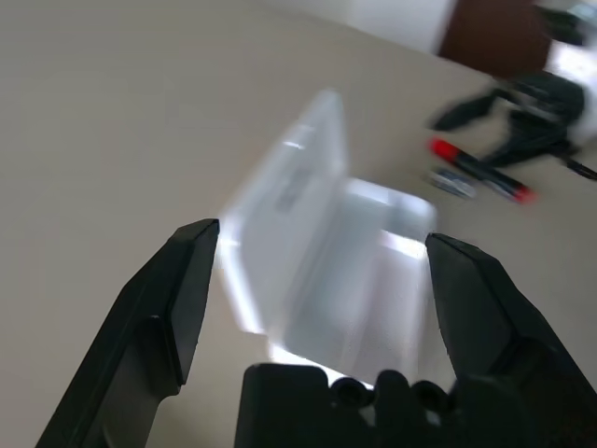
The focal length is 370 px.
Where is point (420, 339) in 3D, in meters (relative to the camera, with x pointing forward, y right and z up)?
(0.248, 0.083, -0.077)

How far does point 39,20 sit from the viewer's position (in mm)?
711

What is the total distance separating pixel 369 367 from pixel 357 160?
252mm

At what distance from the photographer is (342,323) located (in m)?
0.250

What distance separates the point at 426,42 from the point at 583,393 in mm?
1108

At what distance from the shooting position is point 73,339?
0.757ft

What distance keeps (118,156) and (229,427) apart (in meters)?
0.301

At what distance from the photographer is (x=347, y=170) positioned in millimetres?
402

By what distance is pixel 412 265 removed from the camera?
29.2 cm

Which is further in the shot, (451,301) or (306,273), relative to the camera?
(306,273)

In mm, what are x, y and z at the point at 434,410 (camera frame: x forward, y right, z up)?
(59, 22, -30)

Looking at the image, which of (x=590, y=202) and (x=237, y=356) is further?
(x=590, y=202)

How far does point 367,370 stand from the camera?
0.744ft

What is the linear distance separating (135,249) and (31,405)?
0.121 m

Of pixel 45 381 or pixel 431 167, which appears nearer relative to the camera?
pixel 45 381

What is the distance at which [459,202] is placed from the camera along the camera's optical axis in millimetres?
374

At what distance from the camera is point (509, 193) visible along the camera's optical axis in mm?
390

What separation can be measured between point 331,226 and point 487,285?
0.243 meters

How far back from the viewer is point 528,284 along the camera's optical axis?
0.298m

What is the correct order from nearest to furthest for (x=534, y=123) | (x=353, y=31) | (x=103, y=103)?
(x=534, y=123) → (x=103, y=103) → (x=353, y=31)

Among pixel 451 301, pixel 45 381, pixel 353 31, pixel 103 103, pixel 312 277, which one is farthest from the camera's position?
pixel 353 31

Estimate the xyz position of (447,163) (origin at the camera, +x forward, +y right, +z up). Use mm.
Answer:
(429, 176, 71)

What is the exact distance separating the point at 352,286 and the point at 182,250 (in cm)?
19.4
